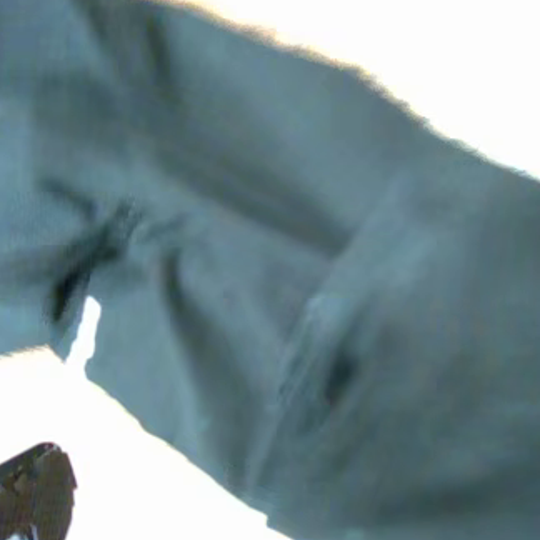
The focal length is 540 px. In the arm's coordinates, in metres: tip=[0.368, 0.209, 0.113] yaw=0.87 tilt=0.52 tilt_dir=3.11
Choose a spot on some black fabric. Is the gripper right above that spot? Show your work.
Black fabric: at (394, 327)
Going straight down, the gripper lands at: (425, 366)
Gap right in the image ~ -0.012 m
Gap up in the image ~ 0.014 m
Image right, in the arm's axes = (cos(yaw), sin(yaw)) = (cos(0.87), sin(0.87)) = (0.645, 0.764)
Image up, in the arm's axes = (-sin(yaw), cos(yaw)) = (-0.764, 0.645)
Move = gap right * image right + gap up * image up = -0.012 * (0.645, 0.764) + 0.014 * (-0.764, 0.645) = (-0.018, 0.000) m
New position = tip + move = (0.368, 0.209) + (-0.018, 0.000) = (0.350, 0.209) m
Length of the move = sqrt((-0.018)**2 + 0.000**2) = 0.018 m
Lined up (within 0.02 m)? 0.018 < 0.02, so yes
